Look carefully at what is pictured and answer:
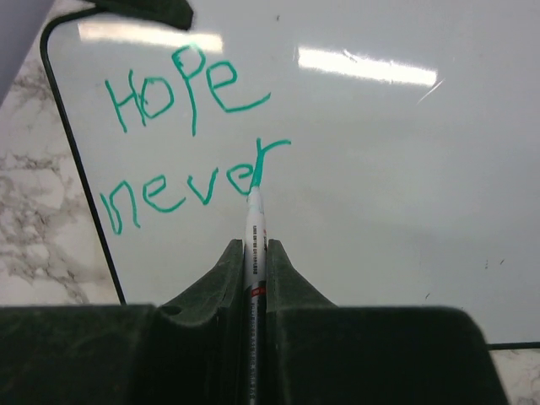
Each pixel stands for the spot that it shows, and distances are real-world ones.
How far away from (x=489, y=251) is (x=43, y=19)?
792 mm

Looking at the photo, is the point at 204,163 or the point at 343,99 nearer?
the point at 343,99

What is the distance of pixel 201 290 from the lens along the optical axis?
0.294 ft

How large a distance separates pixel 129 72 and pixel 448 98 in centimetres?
22.4

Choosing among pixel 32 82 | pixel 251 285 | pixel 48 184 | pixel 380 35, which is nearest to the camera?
pixel 251 285

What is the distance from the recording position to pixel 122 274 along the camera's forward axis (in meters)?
0.288

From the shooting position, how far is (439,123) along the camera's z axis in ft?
0.715

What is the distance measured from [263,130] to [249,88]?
0.030 m

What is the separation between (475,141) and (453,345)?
0.227 m

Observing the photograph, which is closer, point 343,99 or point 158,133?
point 343,99

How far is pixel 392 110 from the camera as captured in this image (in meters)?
0.219

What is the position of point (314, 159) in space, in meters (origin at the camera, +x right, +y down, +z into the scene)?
(0.030, -0.032, 0.236)

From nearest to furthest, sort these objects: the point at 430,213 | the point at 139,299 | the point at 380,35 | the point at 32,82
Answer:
the point at 380,35, the point at 430,213, the point at 139,299, the point at 32,82

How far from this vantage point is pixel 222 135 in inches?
9.53

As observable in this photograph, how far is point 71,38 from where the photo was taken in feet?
0.809

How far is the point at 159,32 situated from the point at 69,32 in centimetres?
7.5

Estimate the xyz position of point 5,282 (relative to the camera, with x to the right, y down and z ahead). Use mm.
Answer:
(-357, 104, 437)

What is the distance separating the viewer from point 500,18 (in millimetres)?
197

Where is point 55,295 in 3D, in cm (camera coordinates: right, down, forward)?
(-27.1, 11.4, 40.9)

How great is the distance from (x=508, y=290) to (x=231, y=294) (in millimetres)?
252

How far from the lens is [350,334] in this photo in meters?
0.034

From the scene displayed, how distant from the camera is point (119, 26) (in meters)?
0.236

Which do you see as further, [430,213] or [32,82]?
[32,82]
